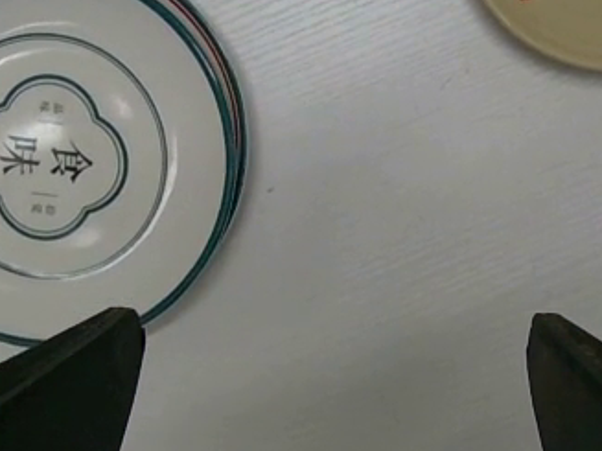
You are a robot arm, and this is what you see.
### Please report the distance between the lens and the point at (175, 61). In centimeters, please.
Roughly 34.4 centimeters

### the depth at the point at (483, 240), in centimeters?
Roughly 35.1 centimeters

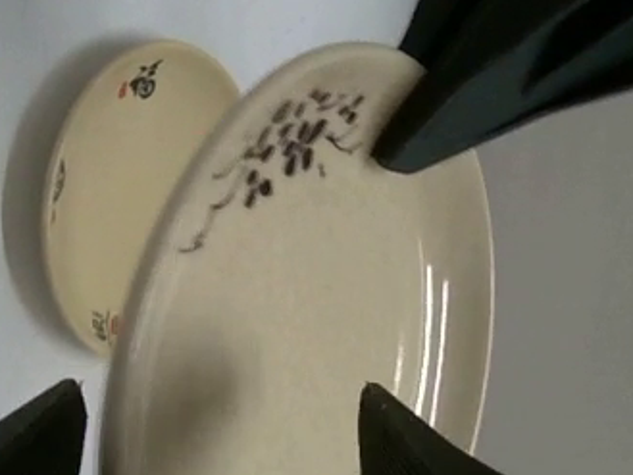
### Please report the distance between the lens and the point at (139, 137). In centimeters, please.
Roughly 35.4 centimeters

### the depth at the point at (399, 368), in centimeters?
Roughly 22.0 centimeters

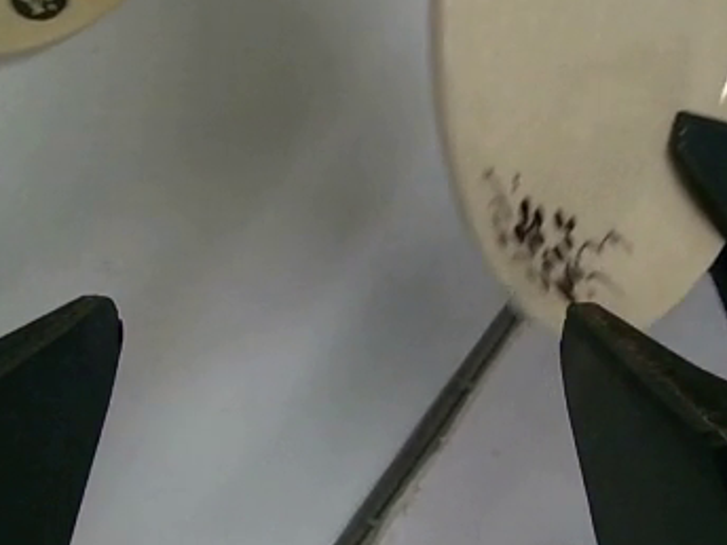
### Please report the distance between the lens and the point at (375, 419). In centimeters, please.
Roughly 42.6 centimeters

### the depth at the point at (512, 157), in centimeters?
Roughly 17.4 centimeters

